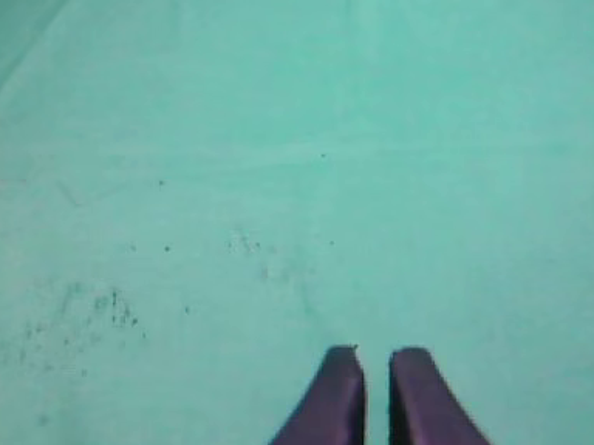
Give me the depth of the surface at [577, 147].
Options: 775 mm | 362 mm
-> 362 mm
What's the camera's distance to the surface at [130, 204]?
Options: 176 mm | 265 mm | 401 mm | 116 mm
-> 401 mm
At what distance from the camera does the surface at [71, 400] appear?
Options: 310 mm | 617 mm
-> 310 mm
